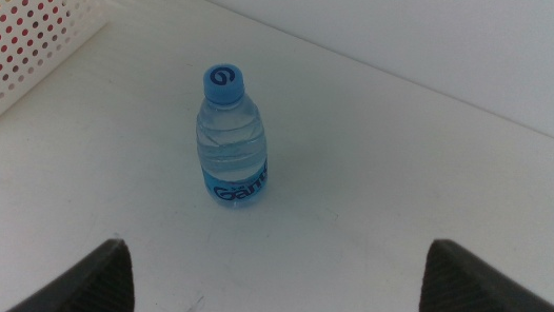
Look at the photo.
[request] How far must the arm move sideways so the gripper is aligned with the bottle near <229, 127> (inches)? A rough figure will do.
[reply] left: 1 in
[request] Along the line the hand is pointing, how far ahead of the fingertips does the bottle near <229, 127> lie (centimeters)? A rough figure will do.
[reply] 28 cm
